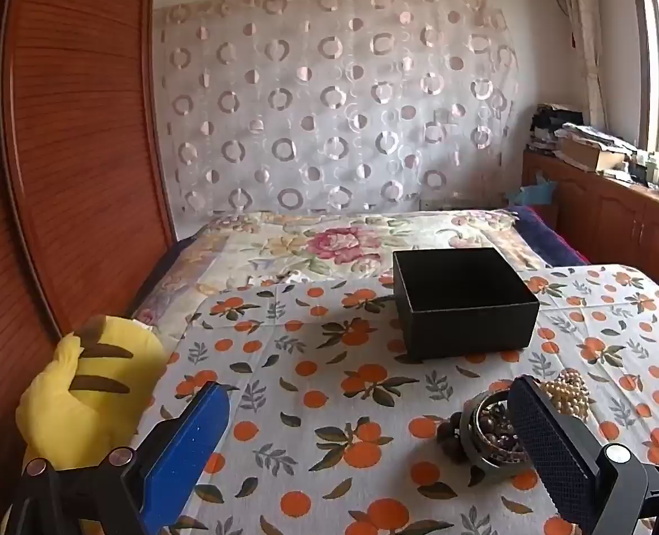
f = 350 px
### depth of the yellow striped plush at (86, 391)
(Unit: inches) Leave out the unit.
15.5

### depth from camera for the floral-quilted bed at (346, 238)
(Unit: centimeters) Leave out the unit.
130.4

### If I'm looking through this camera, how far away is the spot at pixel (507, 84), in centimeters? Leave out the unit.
182.5

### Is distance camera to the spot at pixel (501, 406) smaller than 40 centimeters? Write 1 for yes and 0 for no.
1

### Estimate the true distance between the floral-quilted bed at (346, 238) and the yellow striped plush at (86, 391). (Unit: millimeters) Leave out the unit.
1043

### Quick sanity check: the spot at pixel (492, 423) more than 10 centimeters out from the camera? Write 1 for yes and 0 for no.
1

